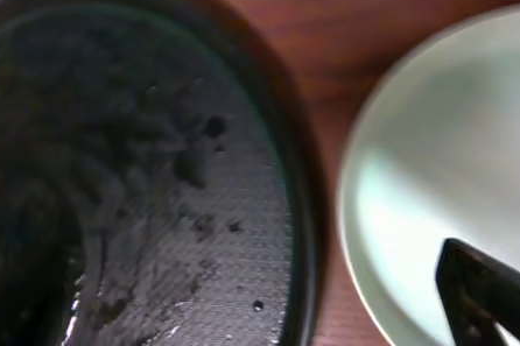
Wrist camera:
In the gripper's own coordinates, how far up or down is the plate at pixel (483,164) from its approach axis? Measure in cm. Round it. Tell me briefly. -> You'd move 2 centimetres down.
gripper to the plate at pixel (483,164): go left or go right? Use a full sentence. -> From the hand's current position, the plate at pixel (483,164) is to the right.
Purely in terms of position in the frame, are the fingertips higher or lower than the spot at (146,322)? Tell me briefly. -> In the frame, the fingertips appear higher than the spot at (146,322).
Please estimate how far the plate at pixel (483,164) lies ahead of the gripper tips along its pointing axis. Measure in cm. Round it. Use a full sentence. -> The axial distance from the jaws to the plate at pixel (483,164) is 10 centimetres.
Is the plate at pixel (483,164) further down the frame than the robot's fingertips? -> No.
